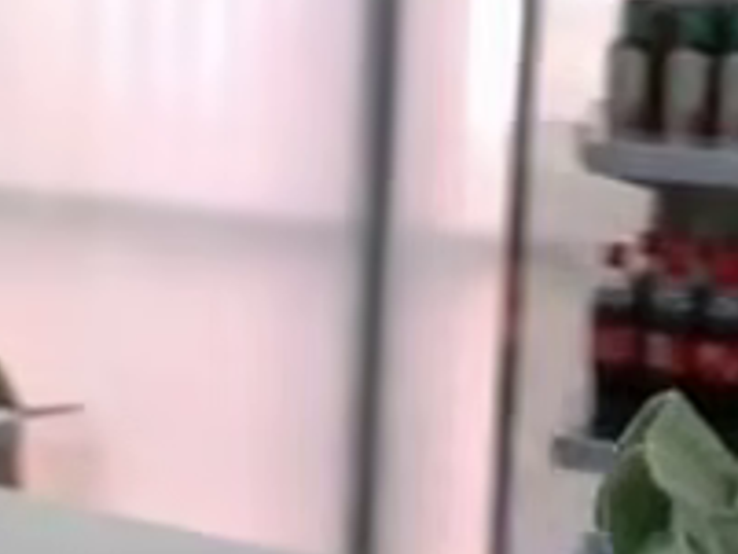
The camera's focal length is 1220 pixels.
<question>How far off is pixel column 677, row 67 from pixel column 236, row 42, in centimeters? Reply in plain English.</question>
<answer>The direct distance between pixel column 236, row 42 and pixel column 677, row 67 works out to 126.9 cm.</answer>
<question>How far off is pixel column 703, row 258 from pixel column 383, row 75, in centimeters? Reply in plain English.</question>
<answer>The direct distance between pixel column 383, row 75 and pixel column 703, row 258 works out to 95.0 cm.</answer>
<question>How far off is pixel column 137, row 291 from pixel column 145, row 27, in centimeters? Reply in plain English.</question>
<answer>The direct distance between pixel column 145, row 27 and pixel column 137, row 291 works out to 52.8 cm.</answer>
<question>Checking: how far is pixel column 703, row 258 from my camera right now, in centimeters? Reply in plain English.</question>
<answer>The range from the camera to pixel column 703, row 258 is 149.5 cm.</answer>
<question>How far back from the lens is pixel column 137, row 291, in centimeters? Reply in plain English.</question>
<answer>The range from the camera to pixel column 137, row 291 is 270.2 cm.</answer>
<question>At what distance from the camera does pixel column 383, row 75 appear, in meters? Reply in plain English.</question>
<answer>The camera is separated from pixel column 383, row 75 by 2.299 m.</answer>
